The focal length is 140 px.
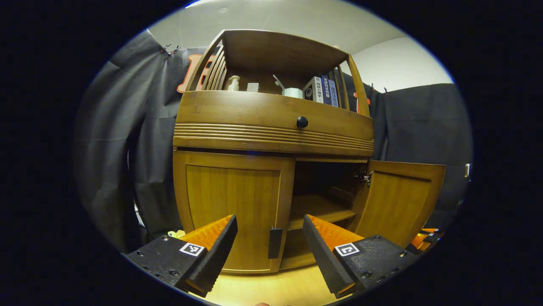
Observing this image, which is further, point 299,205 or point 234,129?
point 299,205

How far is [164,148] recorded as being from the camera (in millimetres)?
512

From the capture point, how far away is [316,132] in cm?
29.2

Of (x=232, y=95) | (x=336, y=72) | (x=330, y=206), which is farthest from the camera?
(x=336, y=72)

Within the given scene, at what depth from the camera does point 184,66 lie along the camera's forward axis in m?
0.523

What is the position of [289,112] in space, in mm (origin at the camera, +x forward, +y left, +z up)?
(277, -38, 101)

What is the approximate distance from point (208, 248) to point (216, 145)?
212 millimetres

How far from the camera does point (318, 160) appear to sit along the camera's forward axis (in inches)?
11.84

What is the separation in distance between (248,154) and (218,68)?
1.644 feet

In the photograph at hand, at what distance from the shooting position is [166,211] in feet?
1.723

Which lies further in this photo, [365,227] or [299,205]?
[299,205]

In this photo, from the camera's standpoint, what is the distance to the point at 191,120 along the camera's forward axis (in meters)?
0.234

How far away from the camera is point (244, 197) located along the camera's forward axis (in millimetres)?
271

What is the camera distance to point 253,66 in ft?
1.920

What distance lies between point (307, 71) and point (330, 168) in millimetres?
589

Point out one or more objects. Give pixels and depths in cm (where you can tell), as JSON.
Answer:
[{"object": "pale wood floor", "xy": [271, 289]}, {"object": "wooden shoe cabinet", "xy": [271, 140], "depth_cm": 27.1}, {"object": "inner shelf", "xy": [318, 208], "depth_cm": 43.1}, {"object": "dark pull handle", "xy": [275, 242], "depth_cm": 28.0}]

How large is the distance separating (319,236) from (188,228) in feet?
1.054

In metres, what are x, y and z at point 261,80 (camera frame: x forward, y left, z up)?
(0.620, 0.057, 0.446)
